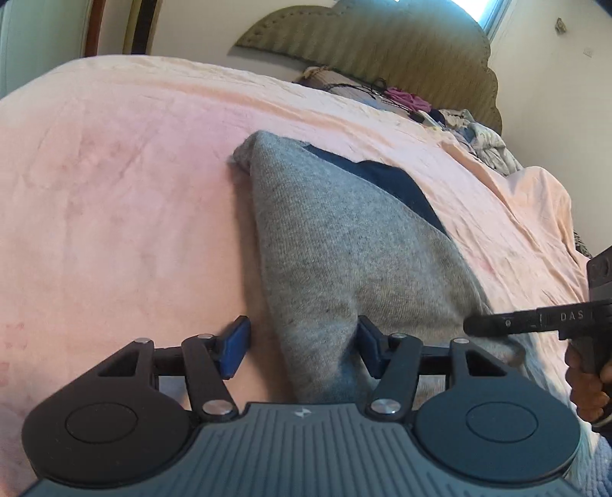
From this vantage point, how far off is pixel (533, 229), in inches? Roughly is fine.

20 inches

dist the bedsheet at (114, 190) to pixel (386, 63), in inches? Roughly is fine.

63 inches

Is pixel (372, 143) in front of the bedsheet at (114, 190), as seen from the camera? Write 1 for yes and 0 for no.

0

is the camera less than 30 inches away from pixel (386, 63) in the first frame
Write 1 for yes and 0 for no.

0

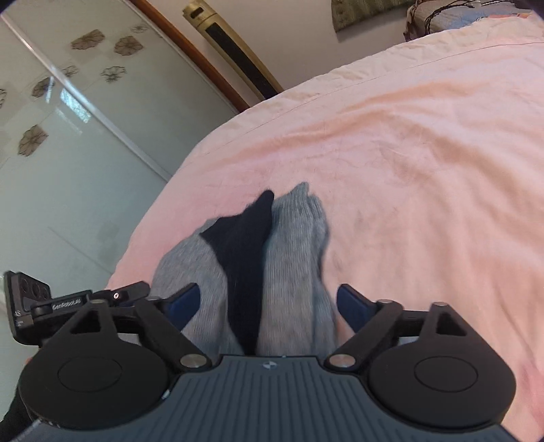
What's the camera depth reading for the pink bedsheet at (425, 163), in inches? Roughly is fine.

8 inches

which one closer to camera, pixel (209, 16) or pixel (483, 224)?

Pixel (483, 224)

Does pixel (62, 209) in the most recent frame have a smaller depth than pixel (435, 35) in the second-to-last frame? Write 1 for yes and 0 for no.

1

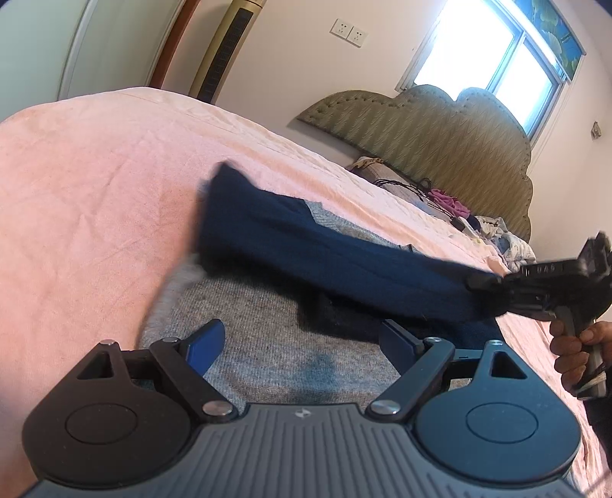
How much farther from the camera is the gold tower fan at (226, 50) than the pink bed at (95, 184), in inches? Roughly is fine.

30 inches

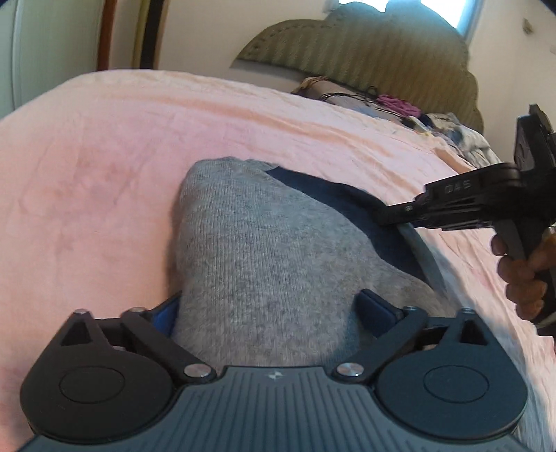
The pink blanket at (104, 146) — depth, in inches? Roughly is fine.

9 inches

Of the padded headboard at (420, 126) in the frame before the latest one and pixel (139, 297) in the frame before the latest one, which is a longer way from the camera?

The padded headboard at (420, 126) in the frame before the latest one

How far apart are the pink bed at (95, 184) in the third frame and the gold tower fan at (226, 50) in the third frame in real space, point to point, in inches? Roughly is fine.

44 inches

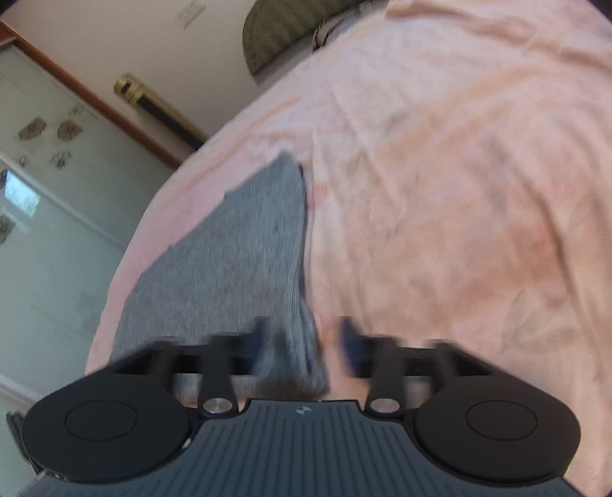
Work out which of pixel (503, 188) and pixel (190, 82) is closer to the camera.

Pixel (503, 188)

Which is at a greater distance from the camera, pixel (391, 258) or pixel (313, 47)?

Pixel (313, 47)

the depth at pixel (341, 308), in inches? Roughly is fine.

7 inches

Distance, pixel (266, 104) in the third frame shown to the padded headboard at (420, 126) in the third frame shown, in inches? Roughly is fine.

32 inches

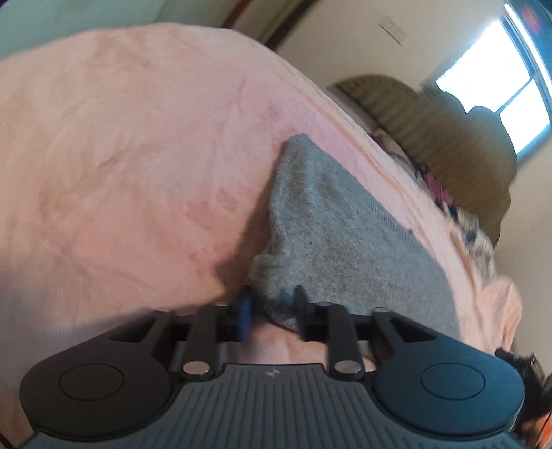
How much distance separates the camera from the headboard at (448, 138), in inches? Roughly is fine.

53 inches

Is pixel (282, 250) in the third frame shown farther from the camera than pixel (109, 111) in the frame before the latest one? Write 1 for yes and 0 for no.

0

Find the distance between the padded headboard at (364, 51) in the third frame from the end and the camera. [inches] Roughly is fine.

45 inches

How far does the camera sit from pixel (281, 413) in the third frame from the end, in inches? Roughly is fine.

2 inches

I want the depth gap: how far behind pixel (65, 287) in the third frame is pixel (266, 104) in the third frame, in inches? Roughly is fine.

46 inches

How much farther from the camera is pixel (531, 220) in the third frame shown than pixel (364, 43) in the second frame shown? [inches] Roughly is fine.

32 inches

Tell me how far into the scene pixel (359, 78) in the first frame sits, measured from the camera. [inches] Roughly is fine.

52 inches

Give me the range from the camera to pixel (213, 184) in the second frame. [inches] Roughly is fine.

19 inches

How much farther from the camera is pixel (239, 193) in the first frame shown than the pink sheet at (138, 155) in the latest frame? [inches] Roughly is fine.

3 inches

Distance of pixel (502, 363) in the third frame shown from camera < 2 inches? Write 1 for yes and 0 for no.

0

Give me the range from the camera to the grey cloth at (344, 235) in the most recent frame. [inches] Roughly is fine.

9 inches

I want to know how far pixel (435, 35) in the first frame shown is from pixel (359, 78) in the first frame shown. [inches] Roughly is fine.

23 inches

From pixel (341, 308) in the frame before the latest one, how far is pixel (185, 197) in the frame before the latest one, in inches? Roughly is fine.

21 inches

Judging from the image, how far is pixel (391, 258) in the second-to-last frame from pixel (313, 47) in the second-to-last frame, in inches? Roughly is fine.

55 inches

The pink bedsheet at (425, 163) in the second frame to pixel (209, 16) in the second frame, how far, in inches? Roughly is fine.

49 inches

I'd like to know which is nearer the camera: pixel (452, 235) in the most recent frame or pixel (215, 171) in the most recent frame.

Pixel (215, 171) in the most recent frame

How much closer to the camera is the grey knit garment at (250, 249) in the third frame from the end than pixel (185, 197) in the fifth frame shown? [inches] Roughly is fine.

18 inches

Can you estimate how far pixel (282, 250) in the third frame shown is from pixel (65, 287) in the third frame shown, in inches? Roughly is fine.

6 inches

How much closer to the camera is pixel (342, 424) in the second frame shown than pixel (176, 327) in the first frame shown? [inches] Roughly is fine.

4 inches

